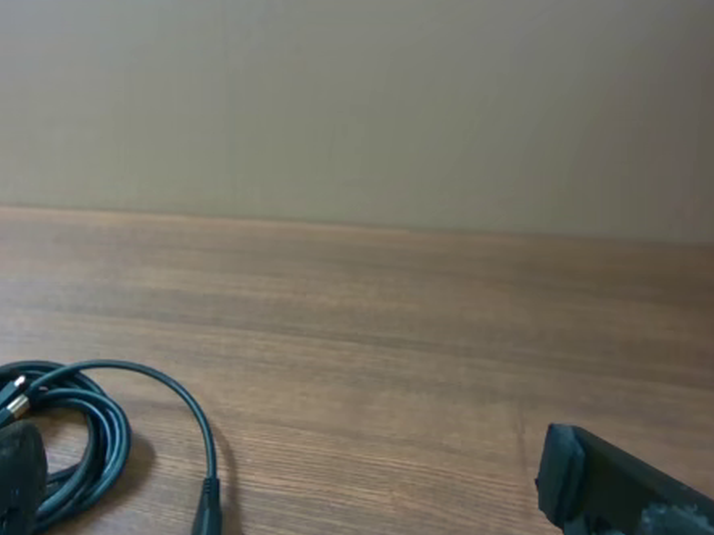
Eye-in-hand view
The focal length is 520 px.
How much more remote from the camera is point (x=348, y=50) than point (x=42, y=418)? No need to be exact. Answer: About 21 cm.
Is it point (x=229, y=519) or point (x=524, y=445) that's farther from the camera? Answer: Point (x=524, y=445).
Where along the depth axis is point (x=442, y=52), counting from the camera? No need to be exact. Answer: About 54 cm.
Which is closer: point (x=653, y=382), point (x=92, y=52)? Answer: Point (x=653, y=382).
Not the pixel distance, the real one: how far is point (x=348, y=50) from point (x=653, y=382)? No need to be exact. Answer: About 41 cm.
